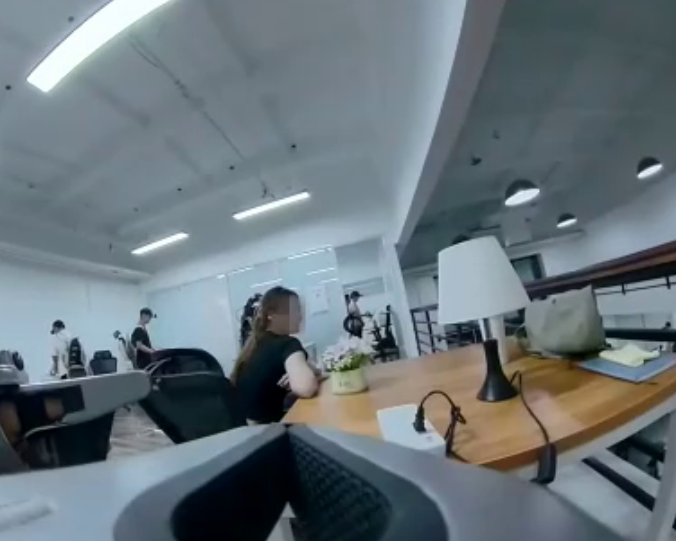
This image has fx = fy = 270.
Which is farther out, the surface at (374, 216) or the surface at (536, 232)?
The surface at (536, 232), by depth.
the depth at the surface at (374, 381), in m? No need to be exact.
I'd say 0.9 metres.
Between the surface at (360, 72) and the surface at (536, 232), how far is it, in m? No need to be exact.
5.2 metres
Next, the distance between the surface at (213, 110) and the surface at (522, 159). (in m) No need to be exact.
The distance is about 4.9 metres.
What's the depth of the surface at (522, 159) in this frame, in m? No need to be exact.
The camera is 4.3 metres from the surface at (522, 159).
